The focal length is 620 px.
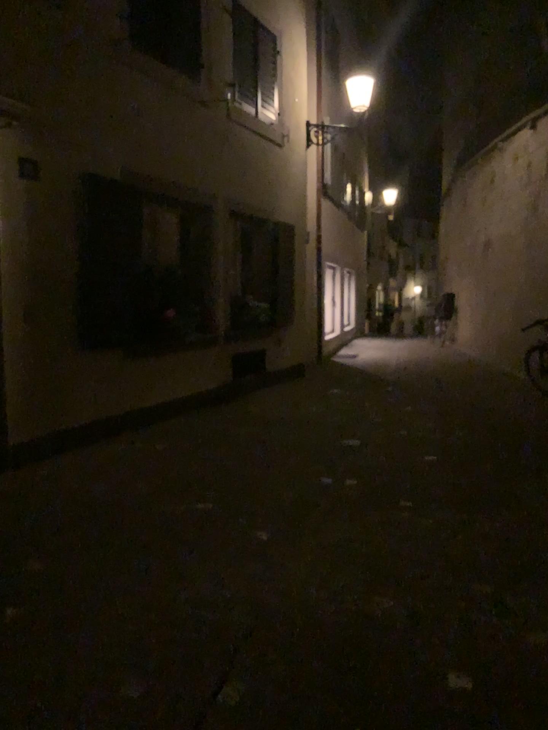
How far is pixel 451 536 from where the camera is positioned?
12.0ft

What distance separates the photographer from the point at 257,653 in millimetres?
2578

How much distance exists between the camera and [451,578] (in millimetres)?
3146

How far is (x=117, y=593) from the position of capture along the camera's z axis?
299 cm

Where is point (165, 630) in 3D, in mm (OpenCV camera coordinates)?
(-474, 1208, 2717)

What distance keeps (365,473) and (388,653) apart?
8.06 ft

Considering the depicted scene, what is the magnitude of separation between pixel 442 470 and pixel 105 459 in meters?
2.70

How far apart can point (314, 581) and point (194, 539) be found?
830 mm

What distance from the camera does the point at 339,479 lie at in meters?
4.84

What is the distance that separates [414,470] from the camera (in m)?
4.97

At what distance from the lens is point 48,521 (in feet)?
12.3

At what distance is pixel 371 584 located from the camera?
3.12m

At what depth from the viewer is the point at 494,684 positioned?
2.31 meters

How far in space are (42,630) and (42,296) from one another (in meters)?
2.95

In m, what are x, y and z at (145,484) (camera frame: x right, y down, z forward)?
(-0.92, 0.93, 4.45)

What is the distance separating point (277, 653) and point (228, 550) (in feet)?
3.24

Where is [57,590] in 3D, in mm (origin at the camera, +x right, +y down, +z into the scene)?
(-1050, 1136, 2992)
